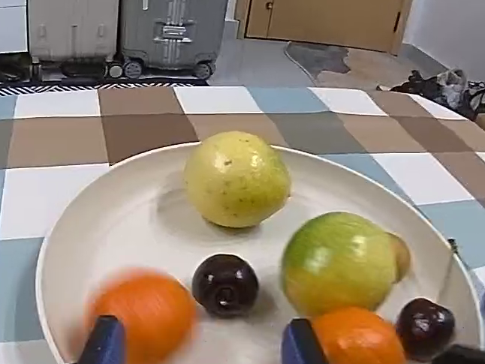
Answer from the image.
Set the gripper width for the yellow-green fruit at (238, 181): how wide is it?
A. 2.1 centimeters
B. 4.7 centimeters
B
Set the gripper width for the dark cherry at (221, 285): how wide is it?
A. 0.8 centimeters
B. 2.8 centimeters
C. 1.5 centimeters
B
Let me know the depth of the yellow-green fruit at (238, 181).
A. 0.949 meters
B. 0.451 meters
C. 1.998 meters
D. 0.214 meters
D
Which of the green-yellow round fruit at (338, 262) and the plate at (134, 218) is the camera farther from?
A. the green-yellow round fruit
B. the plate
B
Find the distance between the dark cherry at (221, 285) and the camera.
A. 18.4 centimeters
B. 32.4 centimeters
A
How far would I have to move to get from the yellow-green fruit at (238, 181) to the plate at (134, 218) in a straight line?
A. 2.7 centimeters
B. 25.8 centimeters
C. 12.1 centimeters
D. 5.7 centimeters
D
